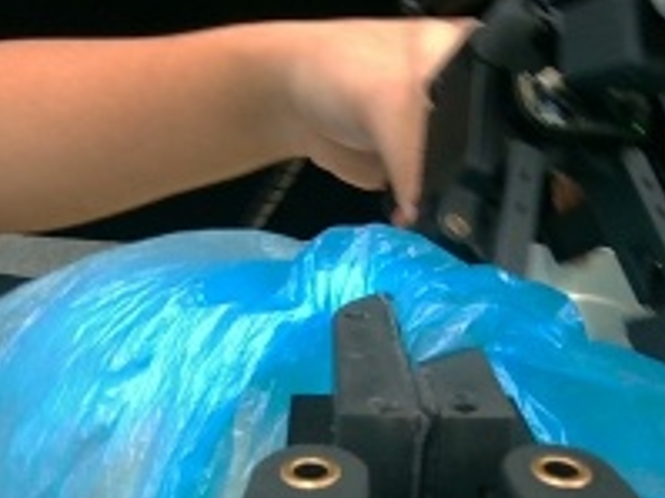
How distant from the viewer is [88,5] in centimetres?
130.4

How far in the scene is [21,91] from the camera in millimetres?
346

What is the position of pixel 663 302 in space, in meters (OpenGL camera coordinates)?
(0.102, -0.017, -0.224)

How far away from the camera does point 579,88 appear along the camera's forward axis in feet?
0.695

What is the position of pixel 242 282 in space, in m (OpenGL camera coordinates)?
(-0.020, -0.008, -0.160)

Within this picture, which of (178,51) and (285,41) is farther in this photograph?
(178,51)

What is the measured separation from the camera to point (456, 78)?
8.42 inches

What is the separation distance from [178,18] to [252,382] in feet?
4.298

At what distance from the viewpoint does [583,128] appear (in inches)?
8.45

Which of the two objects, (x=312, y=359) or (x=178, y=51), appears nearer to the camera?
(x=312, y=359)

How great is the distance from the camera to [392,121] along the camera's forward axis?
240 mm

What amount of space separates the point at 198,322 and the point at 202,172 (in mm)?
195

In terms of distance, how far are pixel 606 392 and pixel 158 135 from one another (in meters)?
0.245

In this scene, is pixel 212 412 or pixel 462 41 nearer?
pixel 212 412

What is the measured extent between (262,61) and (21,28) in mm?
1202

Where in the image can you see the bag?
(121,389)

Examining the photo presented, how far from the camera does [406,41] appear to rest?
251mm

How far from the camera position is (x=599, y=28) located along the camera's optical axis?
0.630ft
